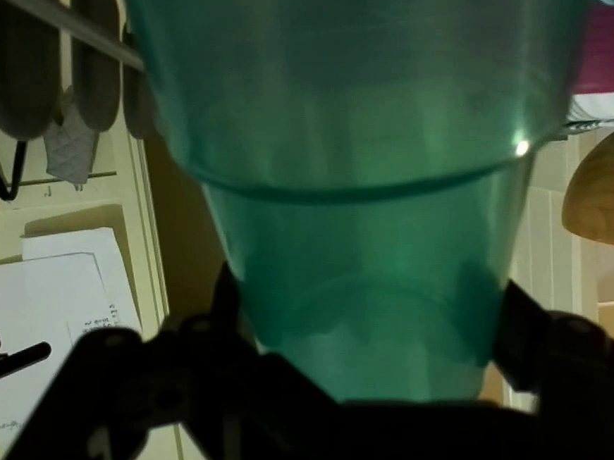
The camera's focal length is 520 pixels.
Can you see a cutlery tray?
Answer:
nope
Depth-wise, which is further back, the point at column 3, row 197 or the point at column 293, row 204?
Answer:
point at column 3, row 197
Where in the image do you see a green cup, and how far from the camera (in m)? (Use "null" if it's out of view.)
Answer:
column 360, row 240, 0.101 meters
